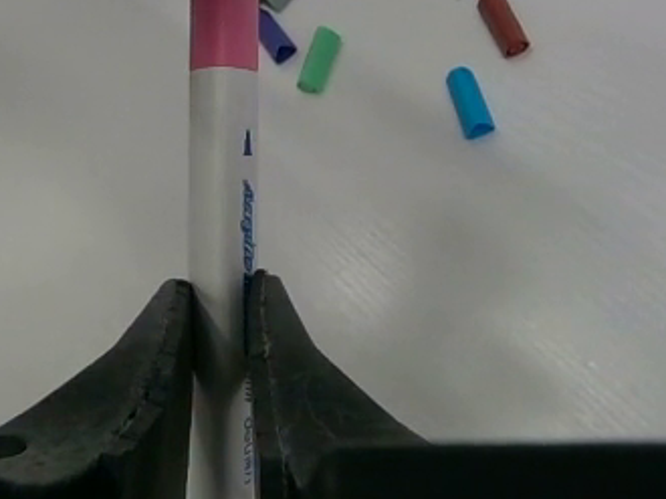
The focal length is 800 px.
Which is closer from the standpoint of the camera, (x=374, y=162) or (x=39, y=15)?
(x=374, y=162)

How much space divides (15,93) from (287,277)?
21.0 centimetres

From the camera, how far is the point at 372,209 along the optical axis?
0.342 meters

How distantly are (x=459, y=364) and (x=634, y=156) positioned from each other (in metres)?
0.104

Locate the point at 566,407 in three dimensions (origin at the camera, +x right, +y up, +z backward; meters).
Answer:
(0.081, -0.055, -0.294)

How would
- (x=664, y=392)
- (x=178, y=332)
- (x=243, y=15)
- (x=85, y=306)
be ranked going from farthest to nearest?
(x=85, y=306) → (x=664, y=392) → (x=243, y=15) → (x=178, y=332)

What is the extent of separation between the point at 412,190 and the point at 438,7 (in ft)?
0.299

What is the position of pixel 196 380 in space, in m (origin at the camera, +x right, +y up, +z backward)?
(-0.024, -0.023, -0.142)

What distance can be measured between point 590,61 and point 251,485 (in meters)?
0.250

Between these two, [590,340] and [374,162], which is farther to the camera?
[374,162]

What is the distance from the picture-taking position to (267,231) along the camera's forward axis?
0.355 metres

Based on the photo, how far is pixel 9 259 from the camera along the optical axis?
396mm

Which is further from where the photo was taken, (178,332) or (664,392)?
(664,392)

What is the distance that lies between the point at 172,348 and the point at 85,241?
0.295m

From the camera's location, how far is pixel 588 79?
0.331m

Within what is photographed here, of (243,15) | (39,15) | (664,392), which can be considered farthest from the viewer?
(39,15)

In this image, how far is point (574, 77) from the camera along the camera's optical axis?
0.333 metres

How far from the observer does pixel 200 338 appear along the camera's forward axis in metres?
0.142

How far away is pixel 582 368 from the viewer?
0.297 meters

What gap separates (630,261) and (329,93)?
0.148 m

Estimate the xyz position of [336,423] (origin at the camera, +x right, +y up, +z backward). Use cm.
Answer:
(0.0, -1.8, -8.3)

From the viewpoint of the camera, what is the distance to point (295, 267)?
0.344 m

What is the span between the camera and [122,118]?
0.403 metres
